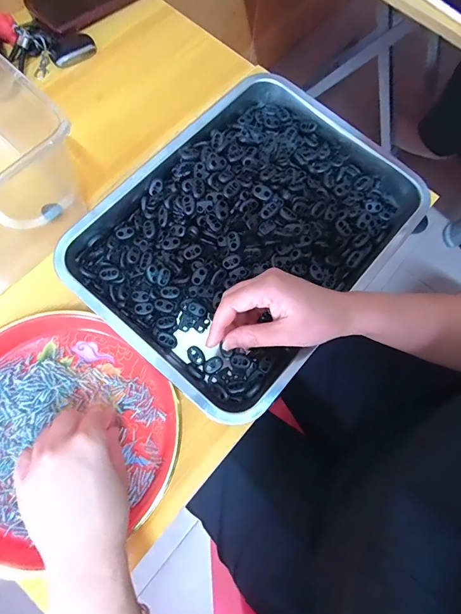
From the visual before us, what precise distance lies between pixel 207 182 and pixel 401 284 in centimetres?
86.3

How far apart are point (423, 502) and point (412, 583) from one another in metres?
0.04

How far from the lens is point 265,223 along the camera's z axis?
376mm

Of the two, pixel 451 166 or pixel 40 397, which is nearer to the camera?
pixel 40 397

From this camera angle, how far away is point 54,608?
22.9cm

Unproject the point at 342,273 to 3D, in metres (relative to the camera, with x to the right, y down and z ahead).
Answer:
(0.126, -0.038, 0.409)

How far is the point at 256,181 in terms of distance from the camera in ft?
1.28

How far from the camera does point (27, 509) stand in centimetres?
26.0

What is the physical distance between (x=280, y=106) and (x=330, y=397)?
38.0 cm

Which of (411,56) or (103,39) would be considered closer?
(103,39)

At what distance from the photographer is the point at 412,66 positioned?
103.6cm

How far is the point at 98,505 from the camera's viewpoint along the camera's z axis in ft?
0.81

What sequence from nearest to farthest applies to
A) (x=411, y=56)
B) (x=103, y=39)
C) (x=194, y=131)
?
(x=194, y=131) → (x=103, y=39) → (x=411, y=56)

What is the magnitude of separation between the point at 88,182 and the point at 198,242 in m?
0.17

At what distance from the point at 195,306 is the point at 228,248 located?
0.230 ft

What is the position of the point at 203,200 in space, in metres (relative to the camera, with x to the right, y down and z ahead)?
(-0.028, -0.113, 0.386)

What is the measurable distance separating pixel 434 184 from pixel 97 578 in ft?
4.38

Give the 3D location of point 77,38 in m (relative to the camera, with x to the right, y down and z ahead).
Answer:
(-0.218, -0.383, 0.519)

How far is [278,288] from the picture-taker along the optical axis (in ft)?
0.97

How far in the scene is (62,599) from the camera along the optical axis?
0.23m

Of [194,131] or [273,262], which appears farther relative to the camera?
[194,131]

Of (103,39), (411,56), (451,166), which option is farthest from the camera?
(451,166)

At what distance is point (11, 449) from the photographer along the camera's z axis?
13.47 inches
